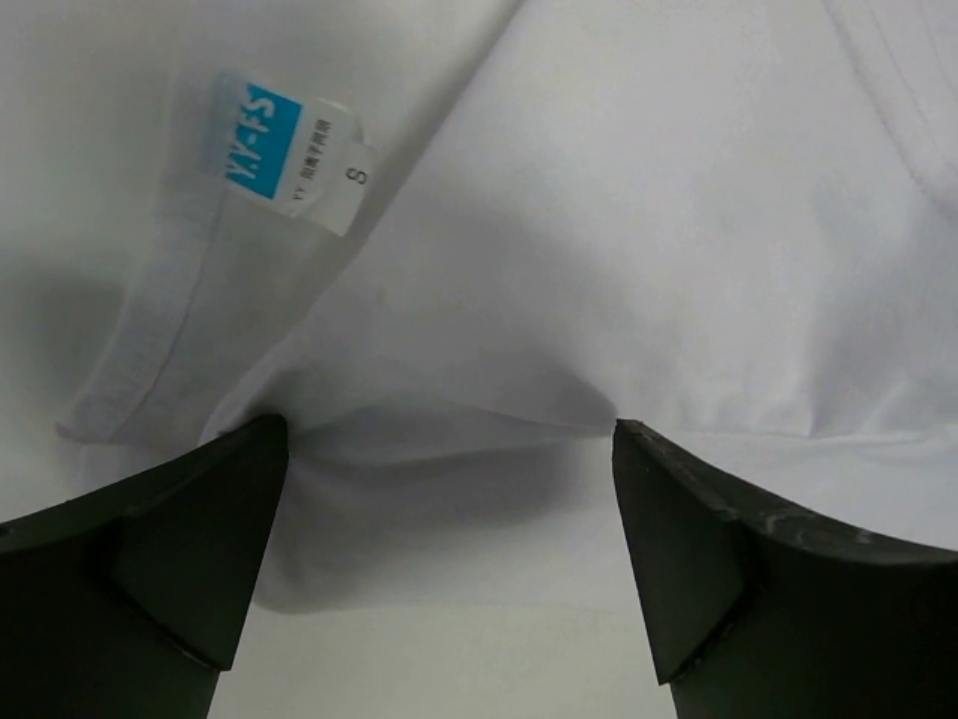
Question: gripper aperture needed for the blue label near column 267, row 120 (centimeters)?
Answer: 1.1 centimeters

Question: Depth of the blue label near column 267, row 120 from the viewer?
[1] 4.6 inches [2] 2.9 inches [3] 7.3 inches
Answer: [1]

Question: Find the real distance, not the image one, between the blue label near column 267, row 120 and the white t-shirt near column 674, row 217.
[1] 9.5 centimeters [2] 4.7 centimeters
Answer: [1]

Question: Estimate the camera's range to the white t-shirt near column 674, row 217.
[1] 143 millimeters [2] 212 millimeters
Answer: [1]

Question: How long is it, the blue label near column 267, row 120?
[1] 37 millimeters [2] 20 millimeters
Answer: [2]

